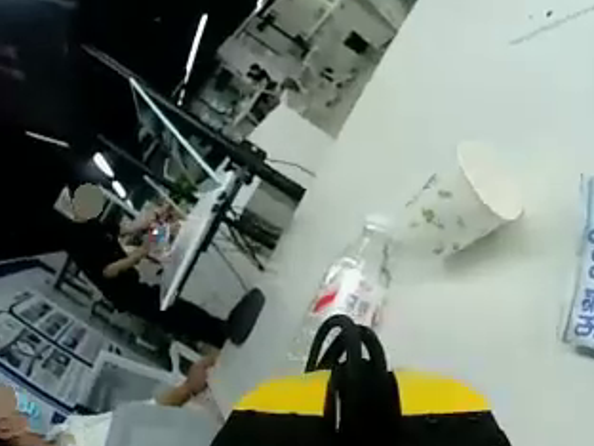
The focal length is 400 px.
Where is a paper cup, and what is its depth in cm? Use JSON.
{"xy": [469, 199], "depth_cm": 27.1}
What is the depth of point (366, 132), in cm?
70.1
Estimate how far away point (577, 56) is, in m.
0.32
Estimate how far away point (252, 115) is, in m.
5.33
